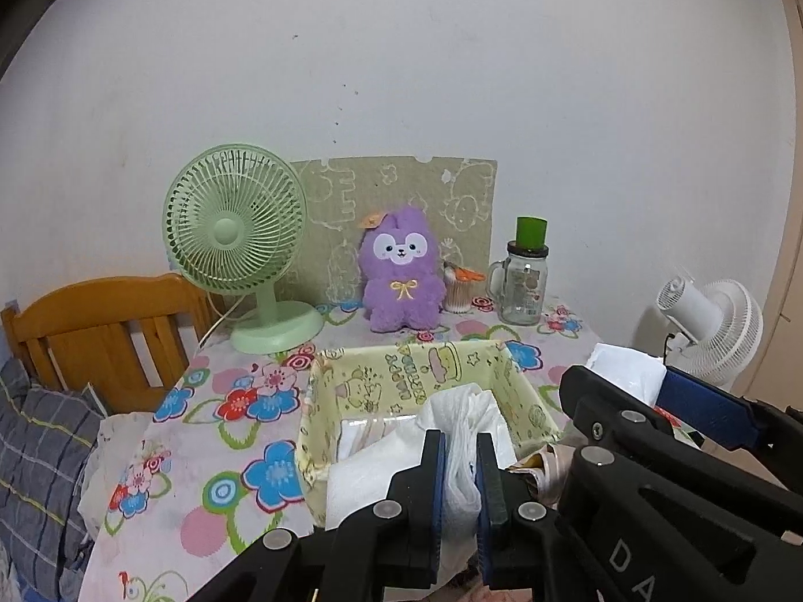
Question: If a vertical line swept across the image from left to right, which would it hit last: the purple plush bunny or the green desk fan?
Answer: The purple plush bunny.

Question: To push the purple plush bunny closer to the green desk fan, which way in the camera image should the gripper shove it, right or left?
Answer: Left.

